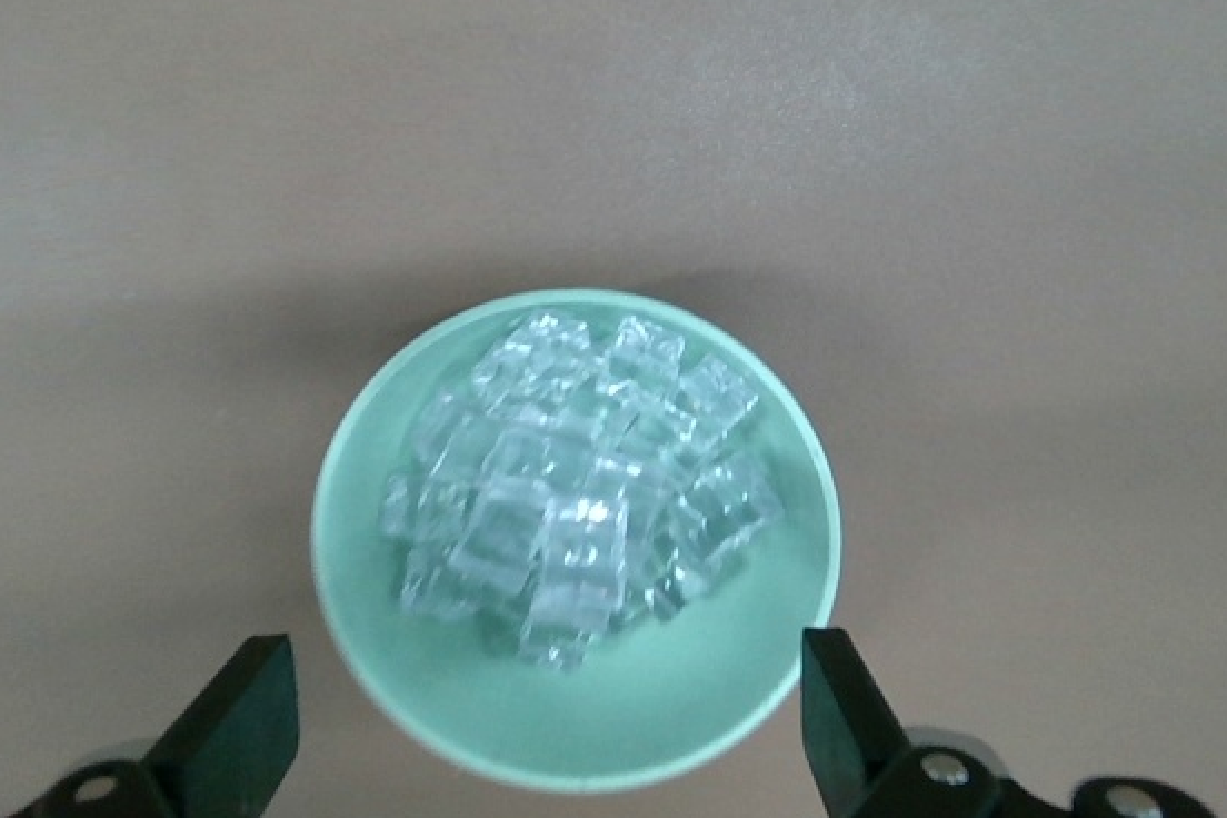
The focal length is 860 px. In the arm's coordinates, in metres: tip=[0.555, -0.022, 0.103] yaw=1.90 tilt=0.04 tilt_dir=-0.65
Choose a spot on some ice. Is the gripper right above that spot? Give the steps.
Ice: pixel (570, 487)
Spot straight below the gripper: (577, 489)
Error right in the picture: about -0.003 m
Error up in the picture: about 0.001 m
Picture right, in the arm's axes = (cos(yaw), sin(yaw)) = (cos(1.90), sin(1.90)) = (-0.323, 0.946)
Picture up, in the arm's axes = (-sin(yaw), cos(yaw)) = (-0.946, -0.323)
Move = error right * picture right + error up * picture up = -0.003 * (-0.323, 0.946) + 0.001 * (-0.946, -0.323) = (0.000, -0.003) m
New position = tip + move = (0.555, -0.022) + (0.000, -0.003) = (0.555, -0.025) m
Distance to move = sqrt(0.000^2 + (-0.003)^2) = 0.003 m
Lined up (within 0.02 m)? 0.003 < 0.02, so yes
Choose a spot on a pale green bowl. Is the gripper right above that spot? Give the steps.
Pale green bowl: pixel (556, 745)
Spot straight below the gripper: (577, 489)
Error right in the picture: about -0.007 m
Error up in the picture: about -0.069 m
Picture right, in the arm's axes = (cos(yaw), sin(yaw)) = (cos(1.90), sin(1.90)) = (-0.323, 0.946)
Picture up, in the arm's axes = (-sin(yaw), cos(yaw)) = (-0.946, -0.323)
Move = error right * picture right + error up * picture up = -0.007 * (-0.323, 0.946) + (-0.069) * (-0.946, -0.323) = (0.068, 0.016) m
New position = tip + move = (0.555, -0.022) + (0.068, 0.016) = (0.623, -0.006) m
Distance to move = sqrt(0.068^2 + 0.016^2) = 0.070 m
Lined up (within 0.02 m)? 0.070 >= 0.02, so no
